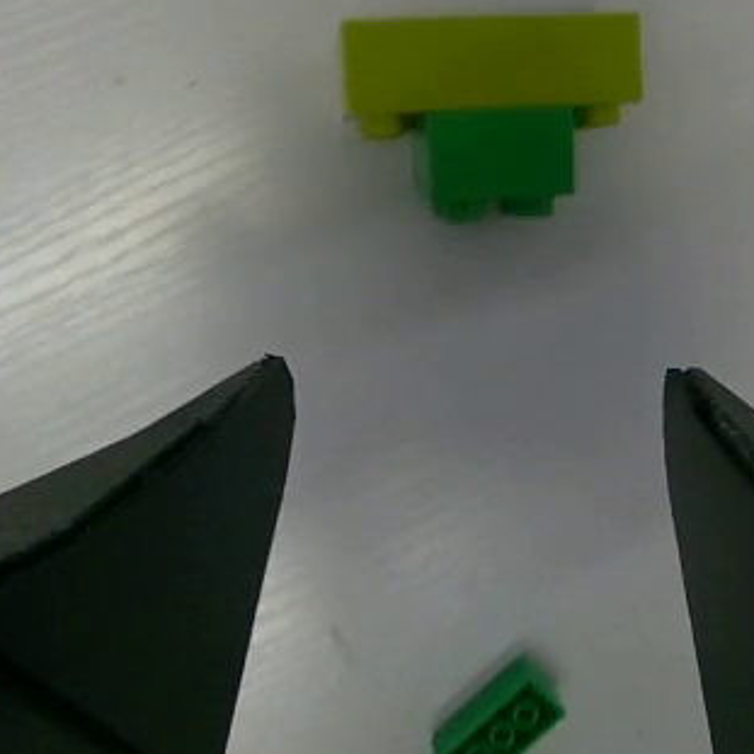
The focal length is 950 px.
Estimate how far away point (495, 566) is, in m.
0.242
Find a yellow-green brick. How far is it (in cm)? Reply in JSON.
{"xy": [493, 64], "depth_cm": 19.7}
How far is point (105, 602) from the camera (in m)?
0.077
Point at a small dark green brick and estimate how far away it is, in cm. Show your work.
Pixel: (498, 728)
Edges: (474, 695), (525, 751)
Span in pixels = √((525 − 474)² + (751 − 695)²) = 76 px
Physical span ≈ 1.9 cm
Distance from the camera = focal length × physical span / span in pixels = 950 × 1.9 / 76 = 23.8 cm
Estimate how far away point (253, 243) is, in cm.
22.1
